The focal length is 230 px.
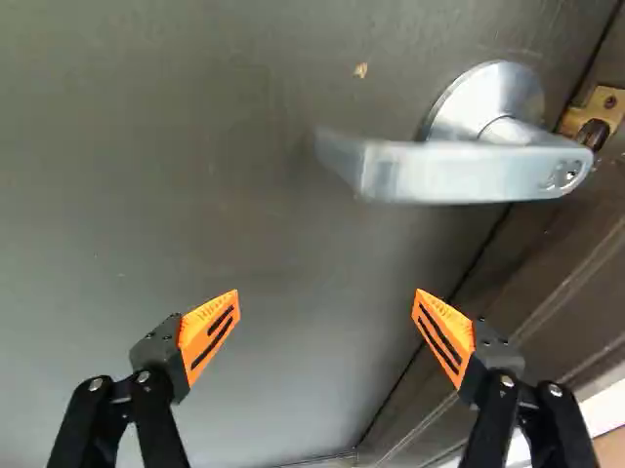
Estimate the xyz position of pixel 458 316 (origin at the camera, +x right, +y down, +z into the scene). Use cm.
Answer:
(8.5, 4.5, 14.3)

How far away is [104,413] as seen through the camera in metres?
0.10

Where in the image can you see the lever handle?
(469, 175)

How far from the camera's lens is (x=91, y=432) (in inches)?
3.22

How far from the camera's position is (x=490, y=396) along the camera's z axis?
96 mm

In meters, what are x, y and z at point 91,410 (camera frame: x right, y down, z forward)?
(-0.091, 0.066, 0.088)

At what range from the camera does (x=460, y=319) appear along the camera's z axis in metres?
0.14

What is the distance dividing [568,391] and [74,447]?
0.20 metres

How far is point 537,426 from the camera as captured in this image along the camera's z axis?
0.10m

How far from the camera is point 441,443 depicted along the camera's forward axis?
0.32m

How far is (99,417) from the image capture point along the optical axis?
0.293ft

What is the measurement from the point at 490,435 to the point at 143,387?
139 millimetres

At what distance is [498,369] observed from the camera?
112mm
